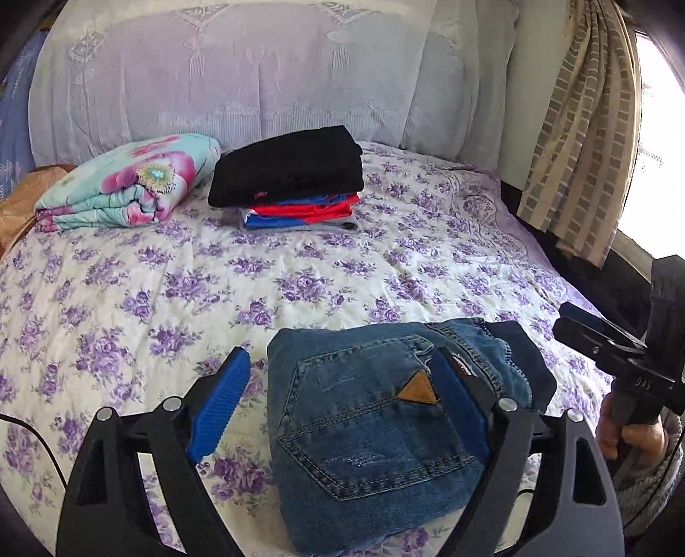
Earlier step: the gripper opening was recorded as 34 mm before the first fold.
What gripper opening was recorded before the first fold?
The recorded gripper opening was 34 mm.
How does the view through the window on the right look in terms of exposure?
Overexposed, bright white
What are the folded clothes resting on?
They are resting on a bed covered with a white and purple floral sheet.
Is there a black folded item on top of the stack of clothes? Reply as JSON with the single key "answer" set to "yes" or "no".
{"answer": "yes"}
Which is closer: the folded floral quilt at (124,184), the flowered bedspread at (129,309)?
flowered bedspread
